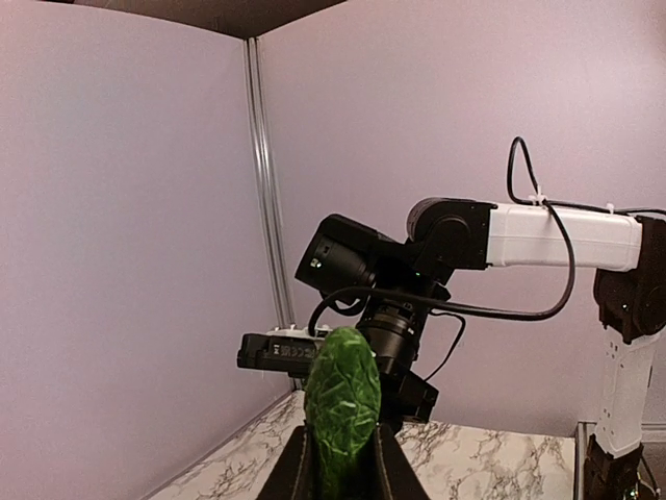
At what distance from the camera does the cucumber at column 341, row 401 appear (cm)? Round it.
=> ~8 centimetres.
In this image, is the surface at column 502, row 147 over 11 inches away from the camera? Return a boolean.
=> True
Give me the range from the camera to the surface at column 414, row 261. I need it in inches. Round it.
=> ~11 inches.
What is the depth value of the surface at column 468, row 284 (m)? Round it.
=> ~0.66 metres.
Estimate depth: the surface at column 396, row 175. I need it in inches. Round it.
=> ~27 inches.
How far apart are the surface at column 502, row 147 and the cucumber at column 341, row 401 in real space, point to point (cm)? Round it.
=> ~61 centimetres.
